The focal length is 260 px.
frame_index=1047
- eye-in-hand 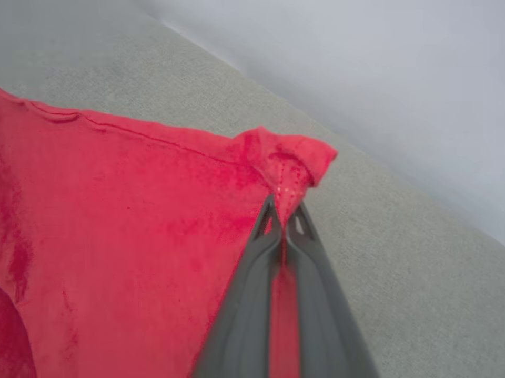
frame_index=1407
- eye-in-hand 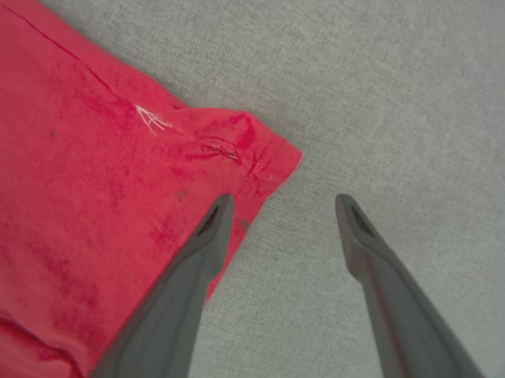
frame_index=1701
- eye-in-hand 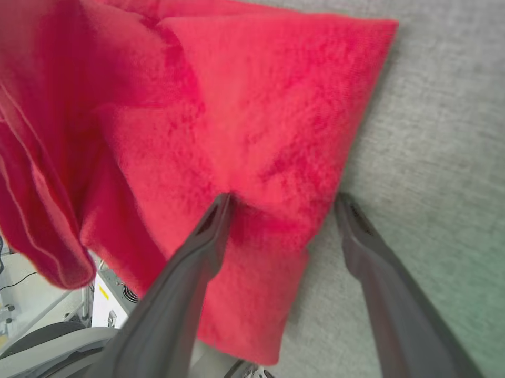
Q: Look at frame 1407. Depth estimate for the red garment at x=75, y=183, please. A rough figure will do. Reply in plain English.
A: Around 15 cm.
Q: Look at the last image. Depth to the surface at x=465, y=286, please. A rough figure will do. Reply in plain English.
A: Depth: 8 cm.
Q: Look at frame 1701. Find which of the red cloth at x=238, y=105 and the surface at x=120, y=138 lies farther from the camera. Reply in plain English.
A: The surface at x=120, y=138 sits farther back.
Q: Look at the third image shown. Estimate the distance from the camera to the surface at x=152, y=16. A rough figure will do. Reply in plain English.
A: That's 13 cm.
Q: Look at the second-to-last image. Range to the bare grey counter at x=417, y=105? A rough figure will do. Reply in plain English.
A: I'd say 15 cm.
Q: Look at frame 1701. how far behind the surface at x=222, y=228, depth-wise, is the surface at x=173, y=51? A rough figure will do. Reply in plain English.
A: The gap is 3 cm.
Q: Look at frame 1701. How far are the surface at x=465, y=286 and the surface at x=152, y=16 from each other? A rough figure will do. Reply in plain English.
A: Straight line: 18 cm.
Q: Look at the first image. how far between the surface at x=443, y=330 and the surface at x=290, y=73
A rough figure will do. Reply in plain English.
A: I get 49 cm.
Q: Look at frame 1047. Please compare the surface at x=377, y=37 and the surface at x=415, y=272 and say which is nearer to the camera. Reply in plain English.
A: The surface at x=415, y=272 is closer.
